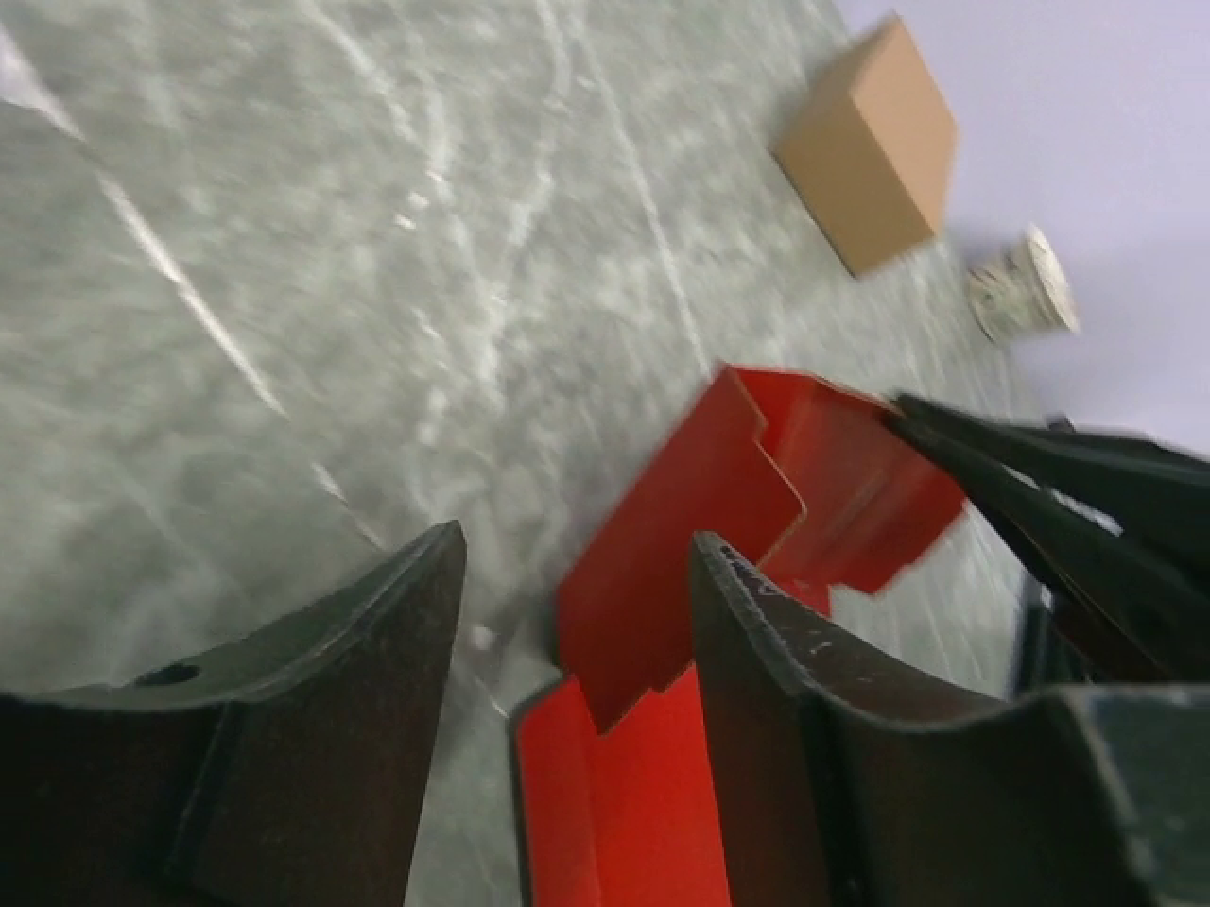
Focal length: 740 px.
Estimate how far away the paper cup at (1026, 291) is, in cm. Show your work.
Actual span: about 7.5 cm
Opposite edges: (976, 317), (1062, 274)
Span in pixels = sqrt((1062 - 976)^2 + (317 - 274)^2) = 96 px
Depth = focal length * actual span / span in pixels = 740 * 7.5 / 96 = 57.8 cm
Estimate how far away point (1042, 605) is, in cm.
50.6
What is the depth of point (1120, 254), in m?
0.61
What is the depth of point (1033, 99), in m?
0.58
